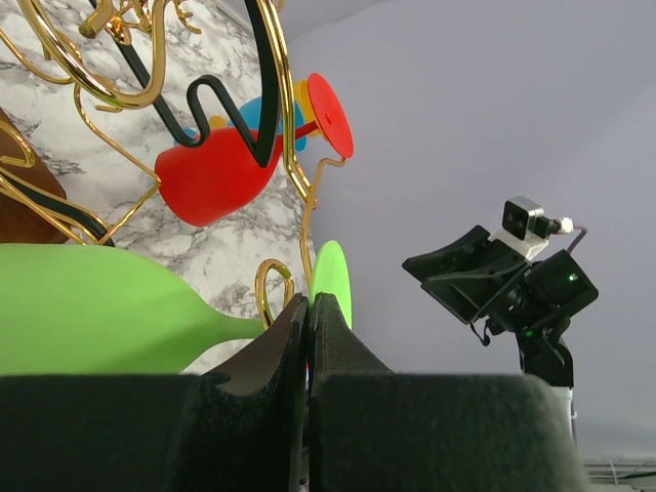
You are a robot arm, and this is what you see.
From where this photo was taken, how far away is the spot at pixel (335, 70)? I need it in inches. 36.1
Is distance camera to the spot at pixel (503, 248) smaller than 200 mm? No
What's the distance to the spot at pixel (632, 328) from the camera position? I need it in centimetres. 75.2
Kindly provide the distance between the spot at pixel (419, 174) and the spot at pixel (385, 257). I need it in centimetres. 19.8
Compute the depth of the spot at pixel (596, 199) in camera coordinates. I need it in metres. 0.755
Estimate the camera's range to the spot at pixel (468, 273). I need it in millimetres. 445
